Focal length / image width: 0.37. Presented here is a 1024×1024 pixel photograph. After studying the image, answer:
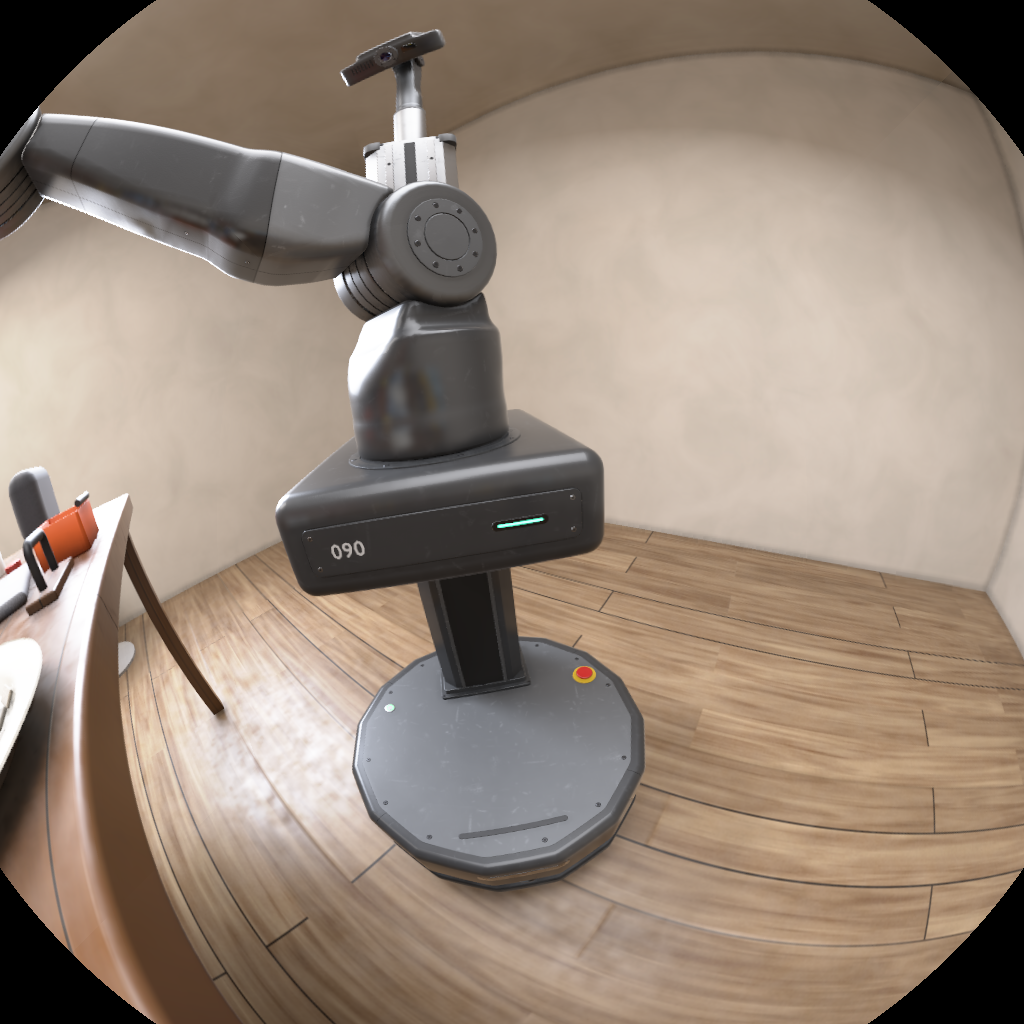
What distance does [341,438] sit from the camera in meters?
2.374

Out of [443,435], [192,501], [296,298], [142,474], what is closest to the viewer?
[443,435]

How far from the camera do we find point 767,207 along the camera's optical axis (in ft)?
2.934

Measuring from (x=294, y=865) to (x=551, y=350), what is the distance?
213.7cm

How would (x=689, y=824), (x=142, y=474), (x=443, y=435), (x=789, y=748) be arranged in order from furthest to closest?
(x=142, y=474) > (x=789, y=748) > (x=689, y=824) > (x=443, y=435)

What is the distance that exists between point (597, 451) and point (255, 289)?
2.232 m

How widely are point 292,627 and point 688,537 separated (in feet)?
5.970

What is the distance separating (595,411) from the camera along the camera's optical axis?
173.6 cm

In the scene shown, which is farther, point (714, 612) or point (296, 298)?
point (296, 298)

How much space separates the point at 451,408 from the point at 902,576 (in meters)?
2.033

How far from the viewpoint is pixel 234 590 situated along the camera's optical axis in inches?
61.63

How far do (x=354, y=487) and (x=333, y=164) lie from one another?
2.768 m

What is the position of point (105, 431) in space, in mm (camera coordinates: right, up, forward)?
(-2078, 412, 1073)

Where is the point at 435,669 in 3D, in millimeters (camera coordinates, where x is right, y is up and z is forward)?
(-167, -344, 760)

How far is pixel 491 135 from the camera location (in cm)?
133.4

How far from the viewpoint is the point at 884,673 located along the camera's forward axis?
0.686m

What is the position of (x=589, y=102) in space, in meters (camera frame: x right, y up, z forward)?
(0.376, 1.985, 1.007)

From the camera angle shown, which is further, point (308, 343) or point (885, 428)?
point (308, 343)

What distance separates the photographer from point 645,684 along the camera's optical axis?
93.8cm

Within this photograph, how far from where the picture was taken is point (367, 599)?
4.806ft

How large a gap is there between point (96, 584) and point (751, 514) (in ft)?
6.398

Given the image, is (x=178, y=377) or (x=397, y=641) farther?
(x=178, y=377)

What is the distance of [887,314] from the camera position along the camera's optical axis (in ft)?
2.557
